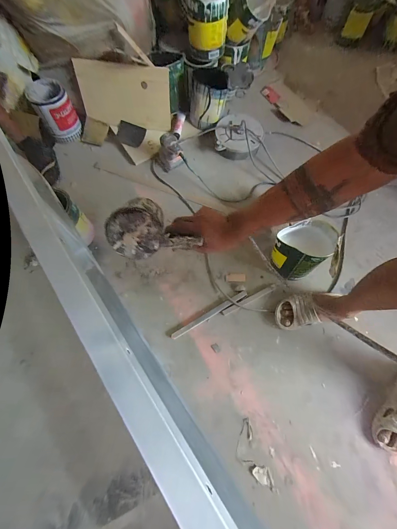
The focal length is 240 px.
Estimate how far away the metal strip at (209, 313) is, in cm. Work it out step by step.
Edges: (170, 338), (246, 292)
Actual size ≈ 32.3 cm
Size in pixels = sqrt((246 - 170)^2 + (338 - 292)^2) = 89 px
Depth = focal length * actual size / size in pixels = 240 * 32.3 / 89 = 87.1 cm
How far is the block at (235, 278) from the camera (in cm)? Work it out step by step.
Edges: (225, 277), (245, 278)
Actual size ≈ 7.8 cm
Size in pixels = sqrt((245 - 225)^2 + (278 - 277)^2) = 20 px
Depth = focal length * actual size / size in pixels = 240 * 7.8 / 20 = 93.6 cm
